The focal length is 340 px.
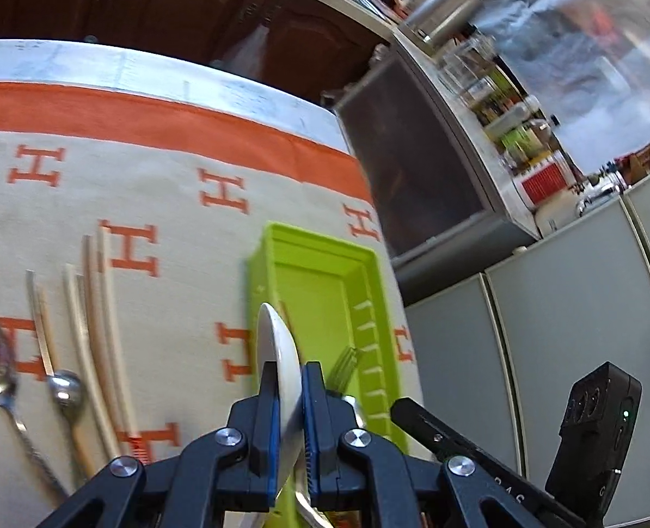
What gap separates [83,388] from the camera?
15.6 centimetres

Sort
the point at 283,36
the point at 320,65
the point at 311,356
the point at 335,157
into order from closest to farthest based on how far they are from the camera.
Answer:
the point at 311,356 < the point at 335,157 < the point at 283,36 < the point at 320,65

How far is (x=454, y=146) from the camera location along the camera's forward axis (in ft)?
2.207

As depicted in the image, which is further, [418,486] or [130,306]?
[130,306]

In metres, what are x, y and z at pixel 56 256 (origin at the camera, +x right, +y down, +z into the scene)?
(-0.187, -0.009, 0.180)

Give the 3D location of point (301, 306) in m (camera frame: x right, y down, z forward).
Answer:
(-0.020, 0.037, 0.294)

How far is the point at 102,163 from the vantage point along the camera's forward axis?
0.231 m

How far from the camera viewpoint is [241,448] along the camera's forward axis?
71 mm

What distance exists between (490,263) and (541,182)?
24.5cm

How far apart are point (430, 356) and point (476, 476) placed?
2.177 ft

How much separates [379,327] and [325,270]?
0.248 feet

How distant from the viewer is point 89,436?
0.147 meters

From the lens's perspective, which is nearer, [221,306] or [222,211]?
[221,306]

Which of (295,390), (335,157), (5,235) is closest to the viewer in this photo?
(295,390)

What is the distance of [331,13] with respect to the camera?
72.7 centimetres

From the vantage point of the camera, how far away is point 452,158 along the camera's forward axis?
67.7cm

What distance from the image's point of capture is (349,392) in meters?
0.285

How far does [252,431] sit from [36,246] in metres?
0.214

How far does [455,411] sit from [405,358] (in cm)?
36.7

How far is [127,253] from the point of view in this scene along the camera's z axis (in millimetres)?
217

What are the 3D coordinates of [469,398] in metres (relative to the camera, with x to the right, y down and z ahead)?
(0.295, 0.258, 0.586)

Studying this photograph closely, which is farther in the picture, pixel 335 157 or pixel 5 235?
pixel 335 157

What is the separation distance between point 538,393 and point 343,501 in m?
0.601
